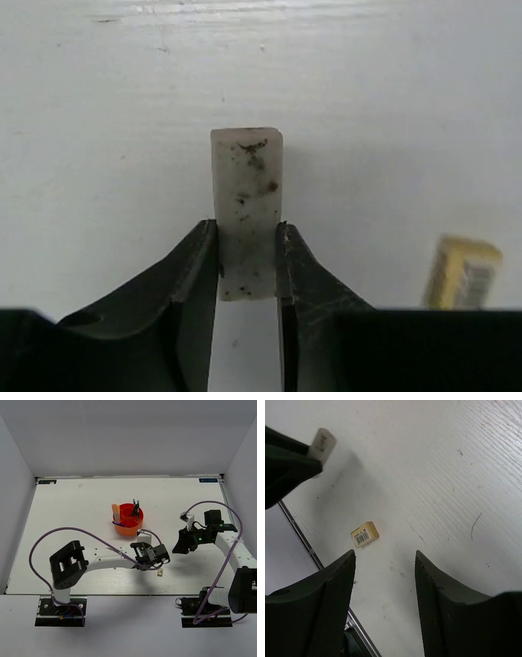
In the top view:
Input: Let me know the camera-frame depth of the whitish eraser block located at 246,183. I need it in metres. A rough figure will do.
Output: about 0.13m
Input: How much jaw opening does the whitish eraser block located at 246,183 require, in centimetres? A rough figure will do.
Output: about 2cm
